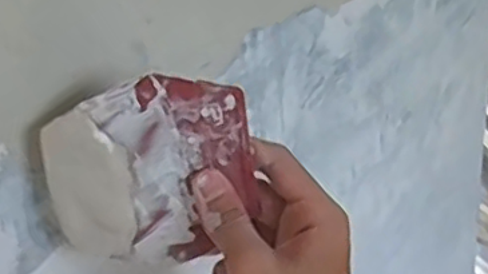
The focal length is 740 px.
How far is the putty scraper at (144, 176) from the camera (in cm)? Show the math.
Edges: (43, 166), (253, 166)
Actual size ≈ 10.1 cm
Apparent size = 253 − 43 = 210 px
Distance from the camera = focal length × actual size ÷ apparent size = 740 × 10.1 ÷ 210 = 35.6 cm
